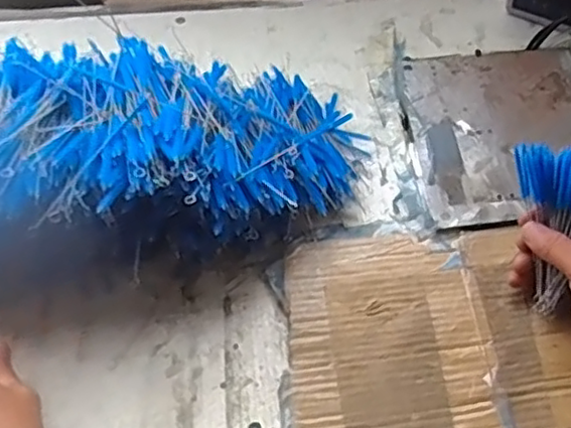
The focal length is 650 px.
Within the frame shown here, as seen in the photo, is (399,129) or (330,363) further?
(399,129)

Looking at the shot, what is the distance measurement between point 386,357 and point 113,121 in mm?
278

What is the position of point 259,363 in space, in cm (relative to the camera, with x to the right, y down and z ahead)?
(-1.6, 11.5, 52.9)

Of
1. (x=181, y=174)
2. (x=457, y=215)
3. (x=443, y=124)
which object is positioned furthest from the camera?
(x=443, y=124)

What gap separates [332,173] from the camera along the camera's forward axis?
0.579 metres

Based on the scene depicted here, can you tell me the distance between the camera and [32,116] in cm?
53.1

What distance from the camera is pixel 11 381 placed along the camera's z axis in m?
0.487

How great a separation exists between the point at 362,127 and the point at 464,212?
0.155 metres

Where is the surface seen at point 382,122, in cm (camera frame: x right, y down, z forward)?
(10.3, -9.6, 67.1)

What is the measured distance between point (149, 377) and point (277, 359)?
0.096 meters

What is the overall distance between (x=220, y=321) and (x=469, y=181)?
256 mm

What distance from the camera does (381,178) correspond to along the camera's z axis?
0.625 metres

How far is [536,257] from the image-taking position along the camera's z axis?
1.631 feet

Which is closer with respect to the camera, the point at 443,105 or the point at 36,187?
the point at 36,187

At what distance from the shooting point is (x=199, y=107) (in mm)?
549

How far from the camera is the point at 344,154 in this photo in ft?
2.041

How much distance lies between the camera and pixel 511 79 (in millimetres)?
675

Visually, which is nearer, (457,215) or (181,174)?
(181,174)

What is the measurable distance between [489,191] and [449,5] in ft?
1.004

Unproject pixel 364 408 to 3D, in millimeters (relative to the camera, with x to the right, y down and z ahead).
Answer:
(61, 144, 494)

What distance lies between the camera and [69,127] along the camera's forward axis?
1.726ft

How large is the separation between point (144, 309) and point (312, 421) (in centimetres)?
16.8

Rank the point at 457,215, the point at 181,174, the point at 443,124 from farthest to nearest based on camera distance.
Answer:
1. the point at 443,124
2. the point at 457,215
3. the point at 181,174
